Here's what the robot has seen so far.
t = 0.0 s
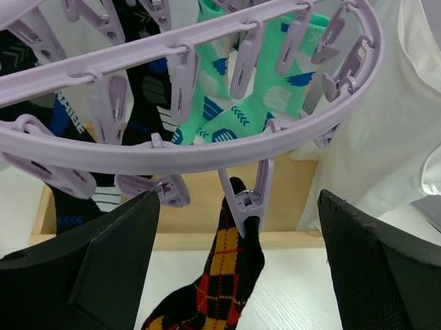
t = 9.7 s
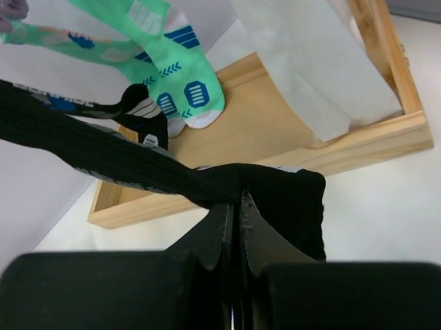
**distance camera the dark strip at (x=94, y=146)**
6.0 in.

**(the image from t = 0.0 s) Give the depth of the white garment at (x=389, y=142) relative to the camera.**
13.9 in.

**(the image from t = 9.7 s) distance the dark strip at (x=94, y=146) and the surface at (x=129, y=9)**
15.0 in.

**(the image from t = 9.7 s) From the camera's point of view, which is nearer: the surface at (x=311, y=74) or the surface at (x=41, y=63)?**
The surface at (x=311, y=74).

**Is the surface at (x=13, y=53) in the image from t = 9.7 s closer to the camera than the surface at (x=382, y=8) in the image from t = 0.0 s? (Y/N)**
N.

